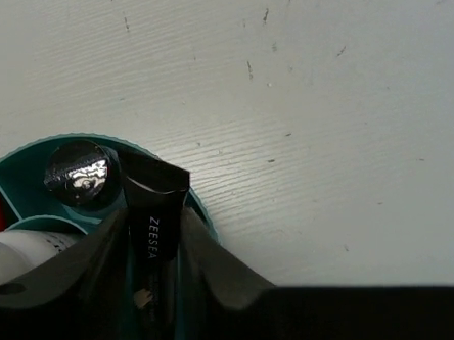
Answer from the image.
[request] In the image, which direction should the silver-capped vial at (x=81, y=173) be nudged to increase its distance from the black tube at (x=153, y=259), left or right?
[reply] left
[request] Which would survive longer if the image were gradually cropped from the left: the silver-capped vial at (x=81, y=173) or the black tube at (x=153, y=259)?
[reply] the black tube
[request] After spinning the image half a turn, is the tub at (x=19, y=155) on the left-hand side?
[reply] no
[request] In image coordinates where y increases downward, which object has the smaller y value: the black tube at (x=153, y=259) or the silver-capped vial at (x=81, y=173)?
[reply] the silver-capped vial
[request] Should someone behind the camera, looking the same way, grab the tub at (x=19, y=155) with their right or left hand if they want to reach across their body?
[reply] right
